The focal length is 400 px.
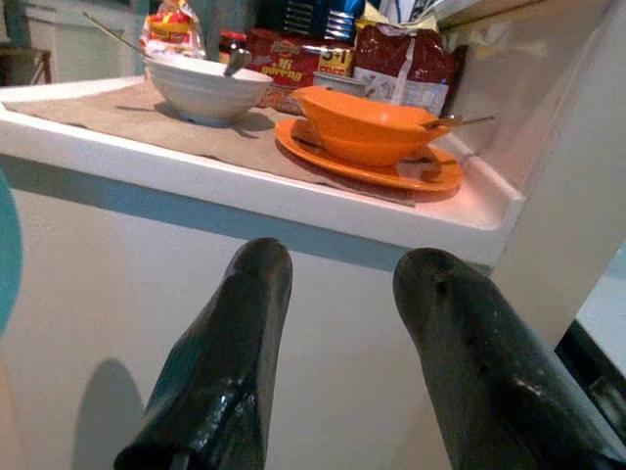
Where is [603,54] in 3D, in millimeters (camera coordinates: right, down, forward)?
(206, -124, 279)

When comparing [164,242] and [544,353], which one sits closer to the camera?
[544,353]

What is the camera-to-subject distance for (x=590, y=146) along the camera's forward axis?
30.0cm

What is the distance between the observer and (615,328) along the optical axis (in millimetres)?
382

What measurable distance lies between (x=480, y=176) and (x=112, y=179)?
36.8 centimetres

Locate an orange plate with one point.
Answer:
(391, 172)

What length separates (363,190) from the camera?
1.191 feet

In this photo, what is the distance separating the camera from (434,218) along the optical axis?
13.46 inches

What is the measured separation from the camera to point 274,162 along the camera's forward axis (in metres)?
0.388

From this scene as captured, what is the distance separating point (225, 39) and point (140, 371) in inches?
21.95

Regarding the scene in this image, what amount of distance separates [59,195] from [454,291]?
1.375 feet

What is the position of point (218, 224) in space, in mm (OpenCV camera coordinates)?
(-90, -5, 379)

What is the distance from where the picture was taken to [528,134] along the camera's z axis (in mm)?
353

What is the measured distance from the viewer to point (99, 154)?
353 mm

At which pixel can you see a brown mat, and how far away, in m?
[108, 108], 0.448 m

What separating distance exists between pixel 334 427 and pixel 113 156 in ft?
1.269

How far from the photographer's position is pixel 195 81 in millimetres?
446

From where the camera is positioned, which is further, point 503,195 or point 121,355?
point 121,355

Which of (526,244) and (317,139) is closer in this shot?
(526,244)
